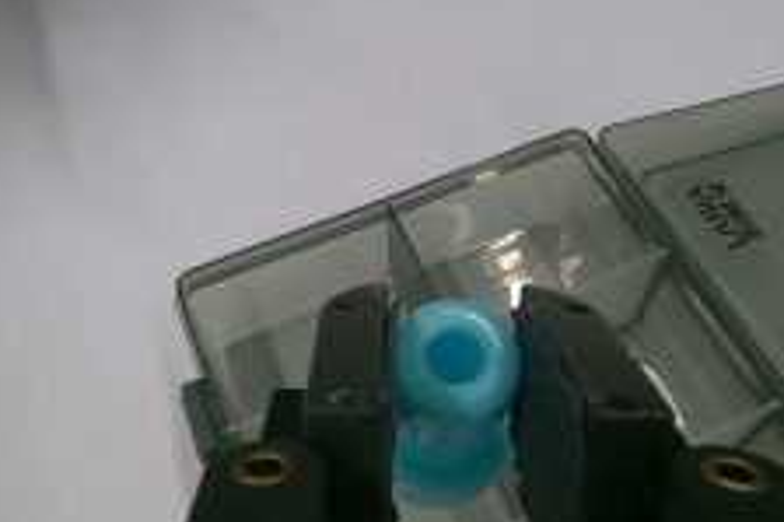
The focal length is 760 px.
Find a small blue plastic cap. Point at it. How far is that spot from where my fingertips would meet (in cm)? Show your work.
Where the fingertips would meet: pixel (436, 335), depth ≈ 11.2 cm
Small blue plastic cap: pixel (456, 359), depth ≈ 10.0 cm
Ahead = object depth − fingertip depth = 10.0 − 11.2 = -1.2 cm
Right of the fingertips ≈ 0.2 cm
Down from the fingertips ≈ 0.2 cm
Total distance = √(ahead² + right² + down²) = √((-1.2)² + 0.2² + 0.2²) = 1.2 cm
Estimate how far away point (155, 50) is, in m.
0.323
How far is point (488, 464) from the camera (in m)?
0.100
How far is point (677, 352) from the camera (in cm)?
23.5
